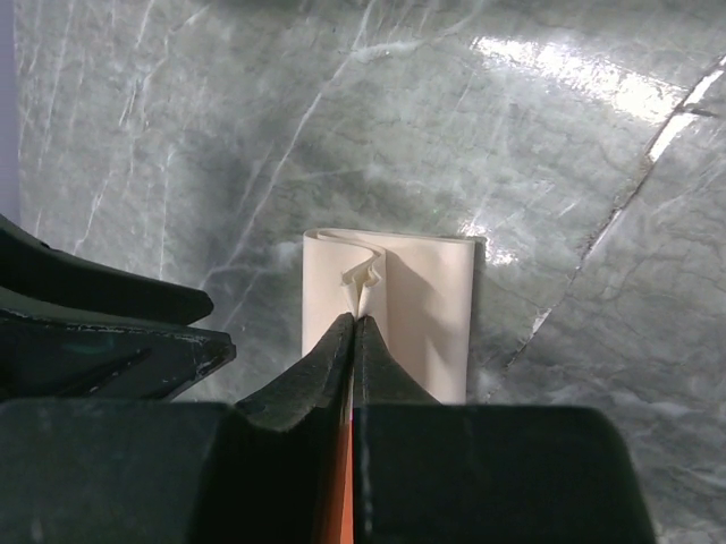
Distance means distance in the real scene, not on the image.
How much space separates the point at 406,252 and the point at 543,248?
4.8cm

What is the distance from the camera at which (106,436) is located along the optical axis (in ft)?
0.10

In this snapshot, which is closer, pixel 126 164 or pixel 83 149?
pixel 126 164

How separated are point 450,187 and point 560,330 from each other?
59mm

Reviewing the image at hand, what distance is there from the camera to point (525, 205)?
138 mm

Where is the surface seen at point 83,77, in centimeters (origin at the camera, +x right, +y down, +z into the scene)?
(-21.1, -14.1, 32.3)

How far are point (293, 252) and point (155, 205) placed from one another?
5.18 inches

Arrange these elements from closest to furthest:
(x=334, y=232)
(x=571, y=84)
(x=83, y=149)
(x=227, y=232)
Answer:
(x=571, y=84), (x=334, y=232), (x=227, y=232), (x=83, y=149)

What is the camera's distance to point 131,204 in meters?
0.31

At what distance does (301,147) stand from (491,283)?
102mm

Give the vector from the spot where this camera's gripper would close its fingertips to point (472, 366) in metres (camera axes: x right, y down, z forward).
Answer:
(0.041, 0.016, 0.011)

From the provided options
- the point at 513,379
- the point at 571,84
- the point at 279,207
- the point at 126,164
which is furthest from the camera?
the point at 126,164

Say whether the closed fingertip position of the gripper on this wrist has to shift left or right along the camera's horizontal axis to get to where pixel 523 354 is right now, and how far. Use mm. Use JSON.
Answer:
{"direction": "right", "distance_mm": 56}

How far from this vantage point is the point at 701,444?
0.12 m

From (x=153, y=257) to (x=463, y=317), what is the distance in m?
0.23

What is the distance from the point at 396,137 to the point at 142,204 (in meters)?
0.21

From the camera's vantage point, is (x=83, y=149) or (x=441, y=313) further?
(x=83, y=149)

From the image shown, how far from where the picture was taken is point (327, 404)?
0.08 m

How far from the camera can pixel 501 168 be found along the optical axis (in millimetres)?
141

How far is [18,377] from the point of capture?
0.16 metres

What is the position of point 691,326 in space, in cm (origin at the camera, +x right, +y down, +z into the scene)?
(8.4, 1.5, 11.6)

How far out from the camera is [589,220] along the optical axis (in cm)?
12.7

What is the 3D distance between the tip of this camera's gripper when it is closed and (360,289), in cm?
1.4

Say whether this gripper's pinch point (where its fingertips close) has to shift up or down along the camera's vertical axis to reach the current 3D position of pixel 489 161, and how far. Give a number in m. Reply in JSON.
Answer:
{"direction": "up", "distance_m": 0.053}

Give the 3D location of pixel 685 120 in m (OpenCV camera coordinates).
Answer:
(0.078, -0.037, 0.110)

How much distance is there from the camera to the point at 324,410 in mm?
73

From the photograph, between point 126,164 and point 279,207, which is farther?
point 126,164
